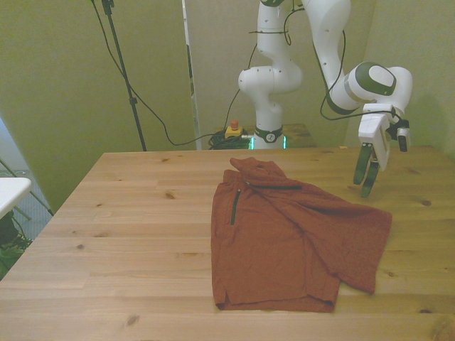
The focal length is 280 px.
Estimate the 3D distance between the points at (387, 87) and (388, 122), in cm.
9.3
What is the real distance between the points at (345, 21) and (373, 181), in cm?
43.6
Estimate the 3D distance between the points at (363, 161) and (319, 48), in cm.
36.6
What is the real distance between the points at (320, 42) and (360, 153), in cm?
34.9
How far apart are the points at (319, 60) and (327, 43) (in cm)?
4.8
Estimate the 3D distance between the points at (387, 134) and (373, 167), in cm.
9.0
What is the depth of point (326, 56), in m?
0.803
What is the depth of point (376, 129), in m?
0.626
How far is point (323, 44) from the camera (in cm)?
78.4
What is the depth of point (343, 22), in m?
0.740
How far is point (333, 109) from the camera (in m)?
0.812
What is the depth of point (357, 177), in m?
0.652
